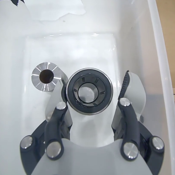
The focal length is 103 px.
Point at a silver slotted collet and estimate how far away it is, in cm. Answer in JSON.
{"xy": [46, 77], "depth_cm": 13.3}
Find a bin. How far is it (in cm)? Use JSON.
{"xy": [157, 40], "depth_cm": 9.6}
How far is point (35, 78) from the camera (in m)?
0.127
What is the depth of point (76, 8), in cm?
13.9
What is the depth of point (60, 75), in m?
0.130
